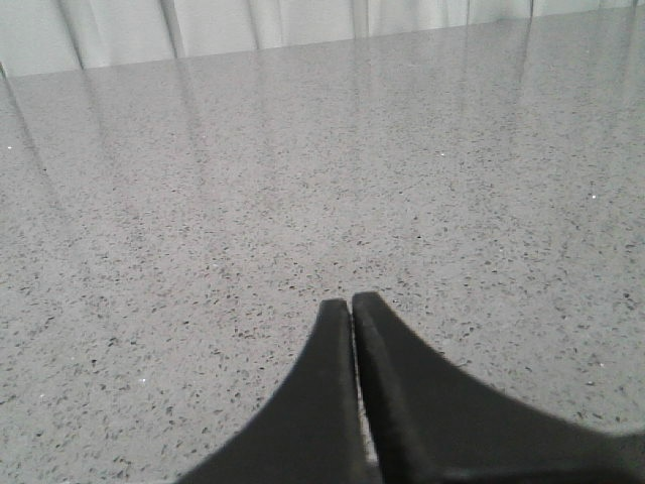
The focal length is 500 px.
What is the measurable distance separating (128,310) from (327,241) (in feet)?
0.35

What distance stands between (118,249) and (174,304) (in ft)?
0.23

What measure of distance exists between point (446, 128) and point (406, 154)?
0.187 ft

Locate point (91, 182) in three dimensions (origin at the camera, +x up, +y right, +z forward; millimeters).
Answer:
(28, -163, 374)

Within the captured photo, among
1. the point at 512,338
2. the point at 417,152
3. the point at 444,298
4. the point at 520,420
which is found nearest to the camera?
the point at 520,420

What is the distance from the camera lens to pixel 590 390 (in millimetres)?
182

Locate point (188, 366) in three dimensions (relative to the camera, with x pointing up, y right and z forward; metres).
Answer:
(-0.061, -0.051, 0.209)

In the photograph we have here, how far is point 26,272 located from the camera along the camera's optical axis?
0.28 meters

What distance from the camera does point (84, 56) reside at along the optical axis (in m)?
0.68

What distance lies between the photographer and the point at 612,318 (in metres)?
0.21

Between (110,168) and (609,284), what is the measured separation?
1.117ft

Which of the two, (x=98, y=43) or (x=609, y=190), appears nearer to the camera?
(x=609, y=190)

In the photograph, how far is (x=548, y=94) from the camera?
437 mm

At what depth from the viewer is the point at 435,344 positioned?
0.21m

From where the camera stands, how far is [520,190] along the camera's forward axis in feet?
0.99

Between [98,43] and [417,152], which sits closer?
[417,152]

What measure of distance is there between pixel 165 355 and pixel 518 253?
17.5 centimetres

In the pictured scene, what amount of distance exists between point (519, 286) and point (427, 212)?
76mm

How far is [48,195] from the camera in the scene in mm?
362

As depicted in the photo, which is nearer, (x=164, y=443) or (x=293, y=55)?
(x=164, y=443)

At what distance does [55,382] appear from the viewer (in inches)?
8.24

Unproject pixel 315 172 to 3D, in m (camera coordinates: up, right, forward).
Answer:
(0.033, 0.004, 0.351)

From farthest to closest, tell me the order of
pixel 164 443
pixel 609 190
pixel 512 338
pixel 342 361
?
pixel 609 190, pixel 512 338, pixel 164 443, pixel 342 361
